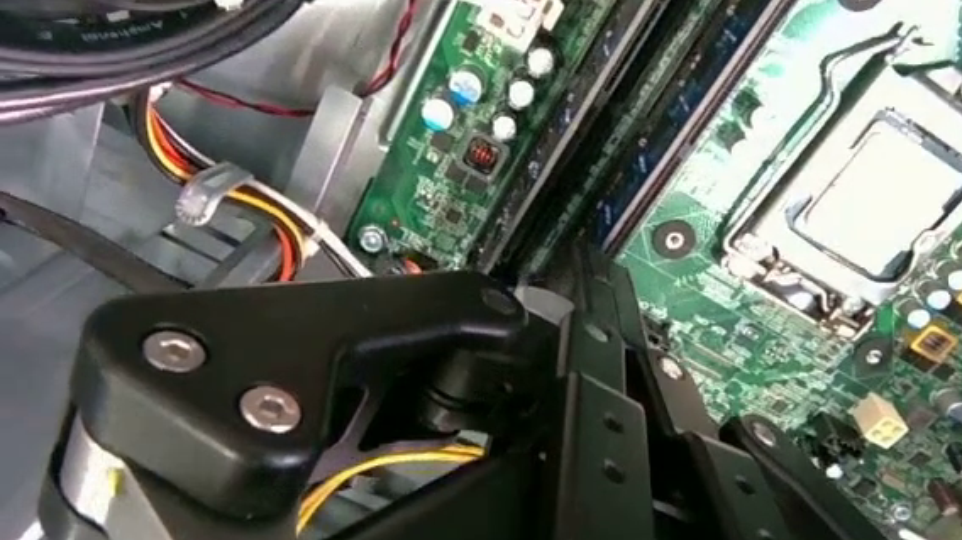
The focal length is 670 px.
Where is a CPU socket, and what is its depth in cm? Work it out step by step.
Pixel: (901, 161)
Edge pixels: (787, 304), (947, 91)
Size in the image = √((947 - 787)² + (304 - 91)²) = 266 px
Real size ≈ 6.7 cm
Distance = focal length · real size / size in the image = 670 · 6.7 / 266 = 16.9 cm
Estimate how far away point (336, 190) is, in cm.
19.3
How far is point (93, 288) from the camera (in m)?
0.139
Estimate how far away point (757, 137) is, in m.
0.173
